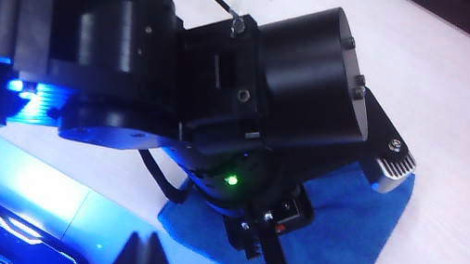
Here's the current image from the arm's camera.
Tell me which way, left or right, the TCP should go for the rag at column 355, row 218.

Confirmed: right.

Depth of the rag at column 355, row 218 from the viewer?

Approximately 0.336 meters.

